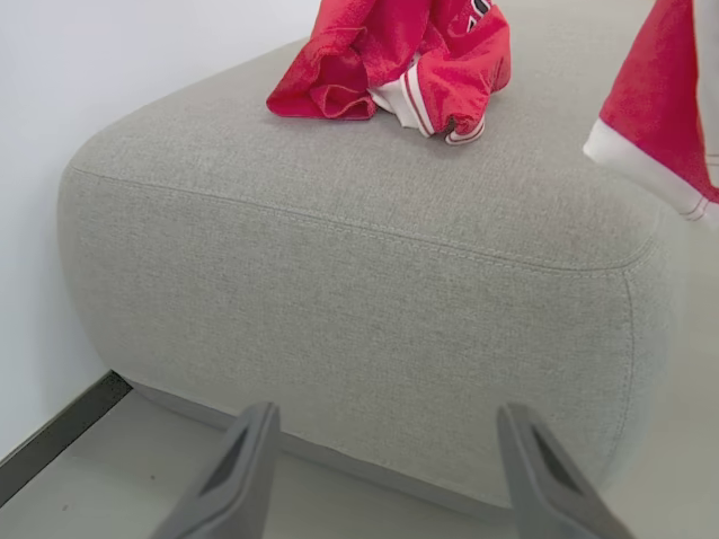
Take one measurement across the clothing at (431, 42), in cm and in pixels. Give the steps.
Actual size ≈ 14.9 cm
Endpoints: (315, 23), (509, 55)
Apparent size = √((509 - 315)² + (55 - 23)²) = 197 px
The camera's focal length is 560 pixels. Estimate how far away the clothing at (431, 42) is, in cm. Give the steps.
Depth = focal length · actual size / apparent size = 560 · 14.9 / 197 = 42.4 cm
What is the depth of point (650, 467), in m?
0.627
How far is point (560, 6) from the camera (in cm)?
81.8
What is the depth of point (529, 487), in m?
0.084
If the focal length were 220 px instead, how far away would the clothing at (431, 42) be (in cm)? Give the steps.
Depth = focal length · actual size / apparent size = 220 · 14.9 / 197 = 16.6 cm
